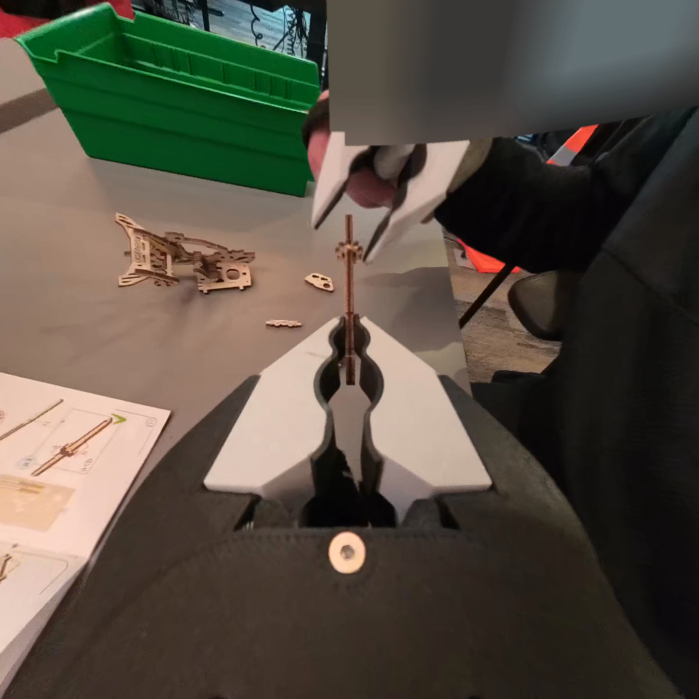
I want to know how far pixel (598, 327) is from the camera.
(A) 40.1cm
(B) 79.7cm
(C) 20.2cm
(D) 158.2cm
(C) 20.2cm
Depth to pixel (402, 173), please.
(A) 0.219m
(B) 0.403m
(A) 0.219m
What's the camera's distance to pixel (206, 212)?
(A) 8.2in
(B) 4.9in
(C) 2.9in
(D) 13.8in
(D) 13.8in
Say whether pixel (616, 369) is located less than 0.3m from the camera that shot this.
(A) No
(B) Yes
(B) Yes
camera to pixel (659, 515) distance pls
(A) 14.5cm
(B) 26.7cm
(A) 14.5cm
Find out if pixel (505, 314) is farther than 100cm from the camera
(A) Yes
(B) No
(A) Yes
